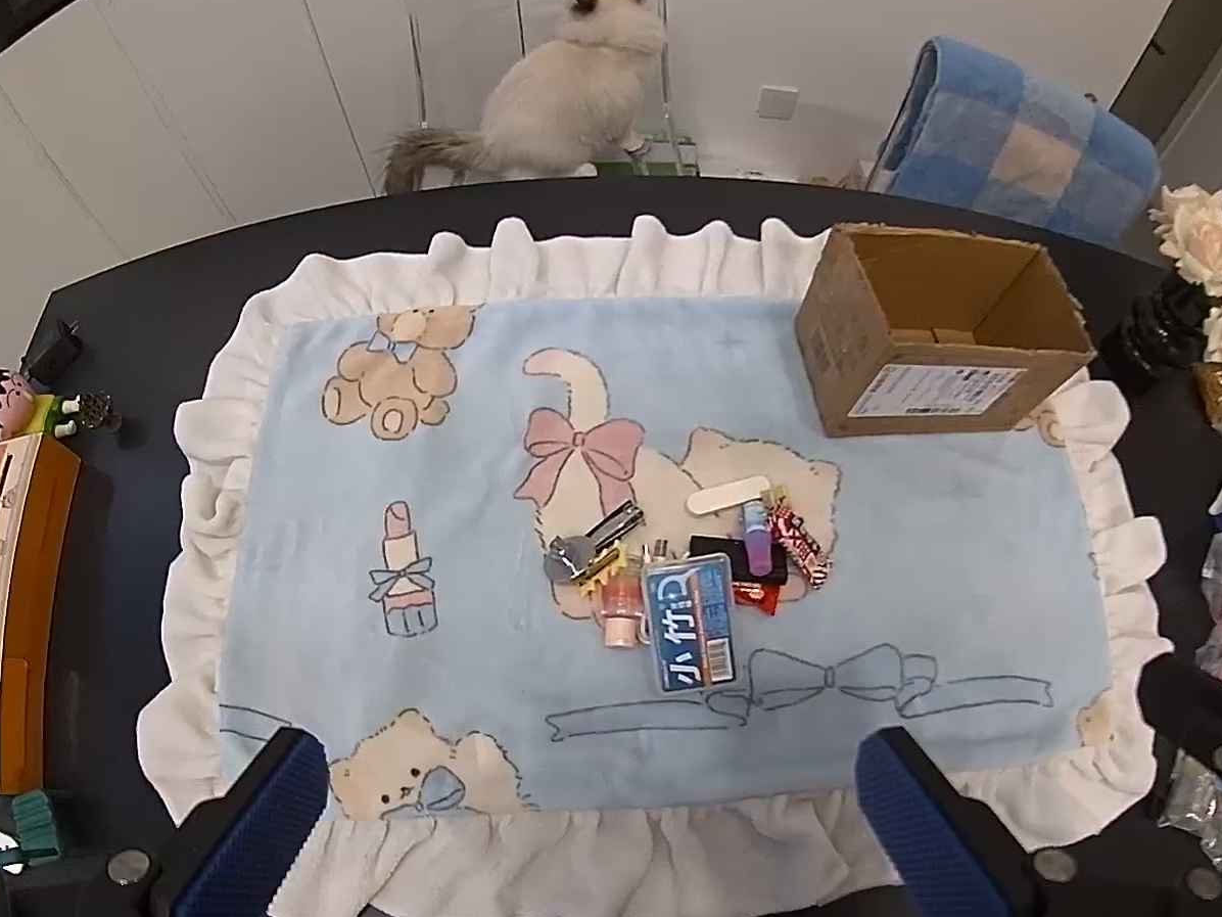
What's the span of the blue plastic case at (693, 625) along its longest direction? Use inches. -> 3.3 inches
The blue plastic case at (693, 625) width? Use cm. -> 5.2 centimetres
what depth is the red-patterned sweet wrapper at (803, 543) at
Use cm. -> 41.8 centimetres
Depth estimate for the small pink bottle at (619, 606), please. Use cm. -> 40.7 centimetres
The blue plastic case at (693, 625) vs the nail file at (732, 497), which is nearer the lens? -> The blue plastic case
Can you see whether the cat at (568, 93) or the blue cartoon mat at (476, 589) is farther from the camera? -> The cat
